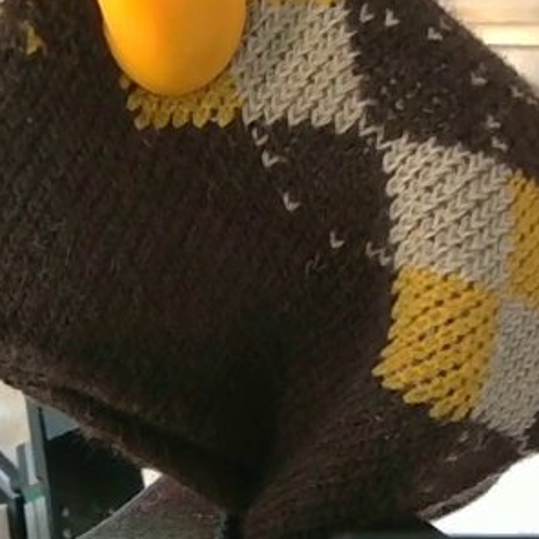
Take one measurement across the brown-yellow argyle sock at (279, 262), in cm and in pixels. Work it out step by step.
Physical span ≈ 5.8 cm
Edge pixels: (155, 467), (436, 3)
Span in pixels = √((436 - 155)² + (467 - 3)²) = 542 px
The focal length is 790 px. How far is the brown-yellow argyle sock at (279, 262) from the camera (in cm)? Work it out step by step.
Distance from the camera = focal length · physical span / span in pixels = 790 · 5.8 / 542 = 8.5 cm
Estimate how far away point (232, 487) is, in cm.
8.9
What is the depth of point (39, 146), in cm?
7.6
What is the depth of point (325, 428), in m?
0.083
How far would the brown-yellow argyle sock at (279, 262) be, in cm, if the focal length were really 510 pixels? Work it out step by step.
Distance from the camera = focal length · physical span / span in pixels = 510 · 5.8 / 542 = 5.5 cm
